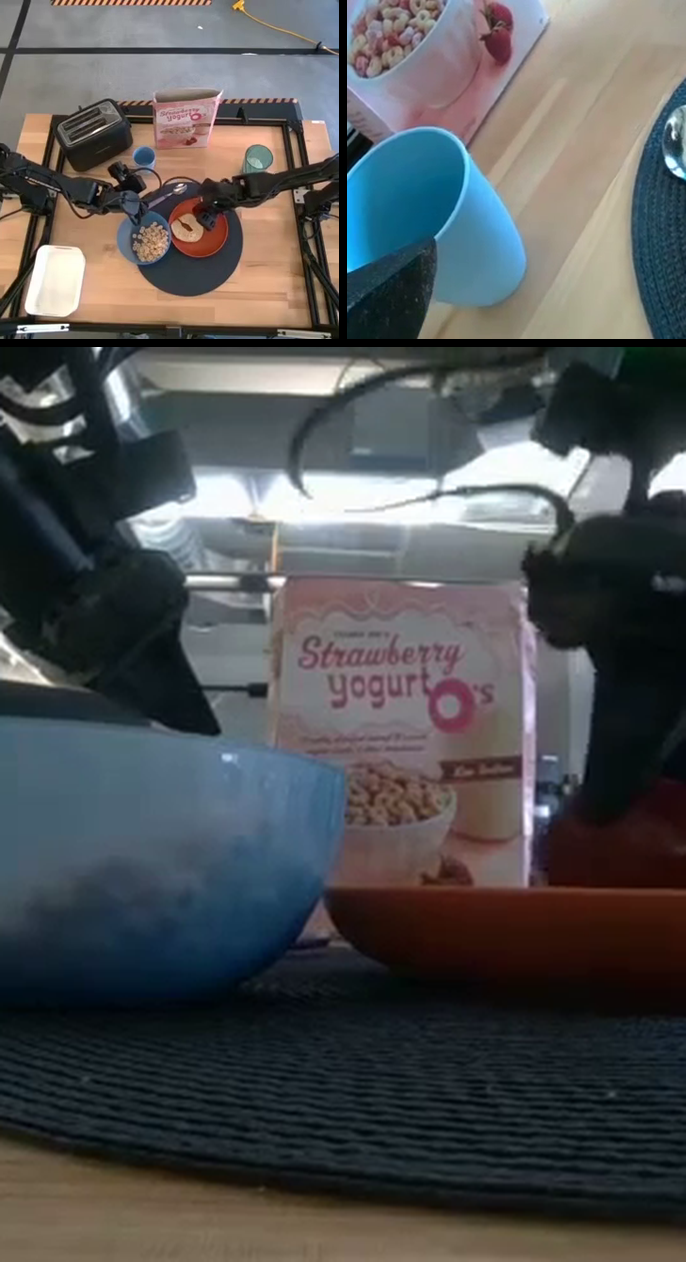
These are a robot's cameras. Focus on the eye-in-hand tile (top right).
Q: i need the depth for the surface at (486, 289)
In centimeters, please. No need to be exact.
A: Maybe 21 cm.
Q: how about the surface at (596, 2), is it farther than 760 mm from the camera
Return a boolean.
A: False
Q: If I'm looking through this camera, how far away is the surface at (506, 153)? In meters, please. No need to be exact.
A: 0.30 m from the camera.
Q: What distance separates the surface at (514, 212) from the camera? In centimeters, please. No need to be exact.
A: About 27 cm.
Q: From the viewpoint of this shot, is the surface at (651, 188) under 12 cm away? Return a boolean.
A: False
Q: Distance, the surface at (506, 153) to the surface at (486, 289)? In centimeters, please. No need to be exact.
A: About 12 cm.
